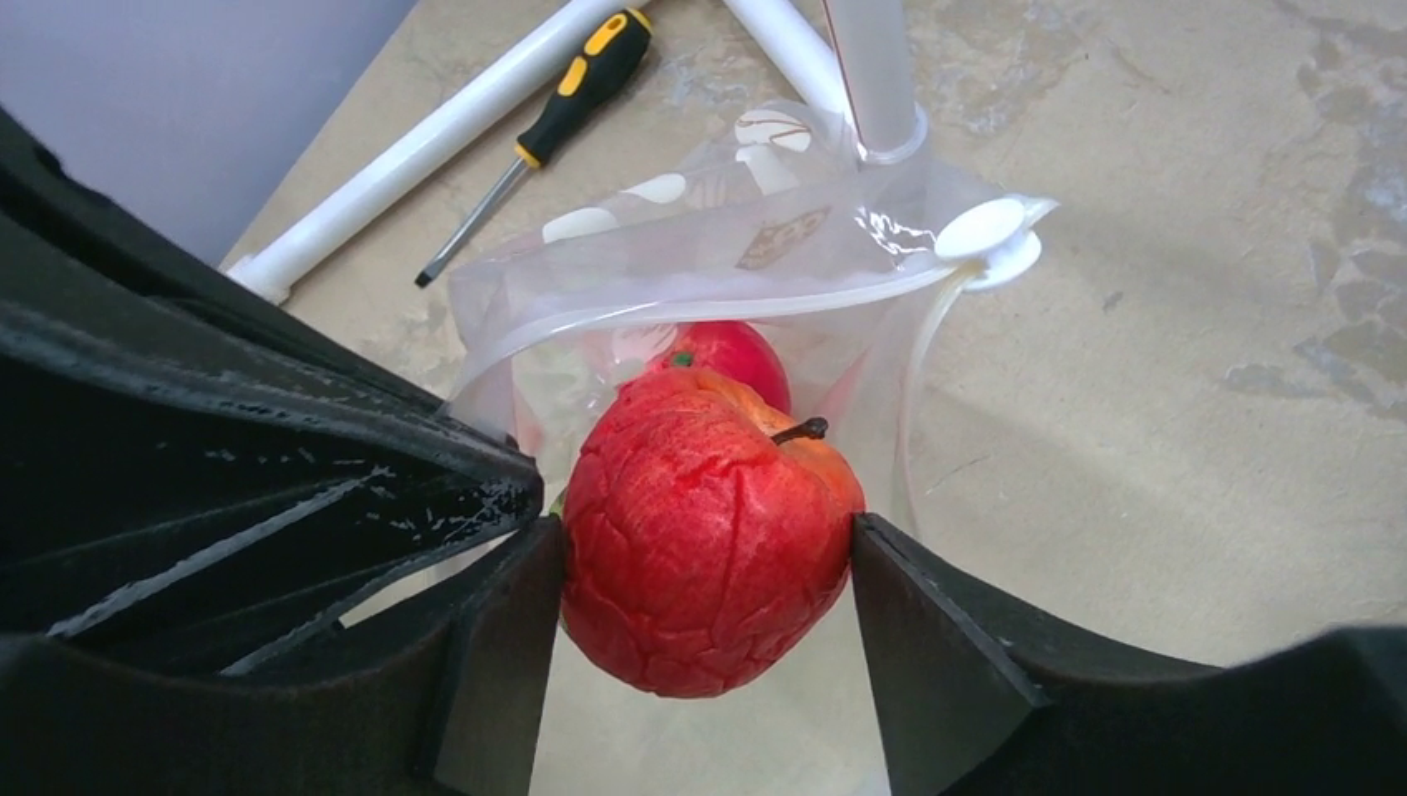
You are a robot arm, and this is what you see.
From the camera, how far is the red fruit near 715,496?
~128 millimetres.
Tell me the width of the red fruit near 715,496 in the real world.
~57 millimetres.
